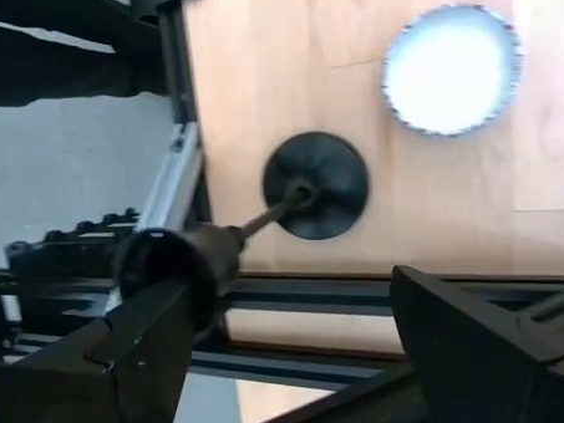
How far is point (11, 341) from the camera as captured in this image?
0.357 metres

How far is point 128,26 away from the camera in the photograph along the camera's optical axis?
904 millimetres

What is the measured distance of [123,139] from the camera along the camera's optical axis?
121.8cm

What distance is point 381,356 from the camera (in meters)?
0.259

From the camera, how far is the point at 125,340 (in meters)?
0.063

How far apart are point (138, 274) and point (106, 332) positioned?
0.042m

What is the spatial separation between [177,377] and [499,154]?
0.675ft

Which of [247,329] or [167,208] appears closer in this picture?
[167,208]

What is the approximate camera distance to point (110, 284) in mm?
307

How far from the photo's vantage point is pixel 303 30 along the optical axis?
9.43 inches

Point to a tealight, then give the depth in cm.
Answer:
(451, 67), 19.1 cm

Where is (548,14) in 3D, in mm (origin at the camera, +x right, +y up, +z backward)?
(128, 96, -203)

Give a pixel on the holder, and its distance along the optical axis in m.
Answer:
(316, 184), 0.241 m

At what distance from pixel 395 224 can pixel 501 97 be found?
0.294 feet

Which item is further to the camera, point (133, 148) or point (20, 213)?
point (20, 213)

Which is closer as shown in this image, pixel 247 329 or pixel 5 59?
pixel 247 329

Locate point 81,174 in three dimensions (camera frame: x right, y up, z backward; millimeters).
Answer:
(-676, 123, -1305)

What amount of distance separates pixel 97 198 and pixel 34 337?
1.043 metres

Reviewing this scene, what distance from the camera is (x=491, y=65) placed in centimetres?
18.7

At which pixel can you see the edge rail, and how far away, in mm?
(179,173), 265 mm
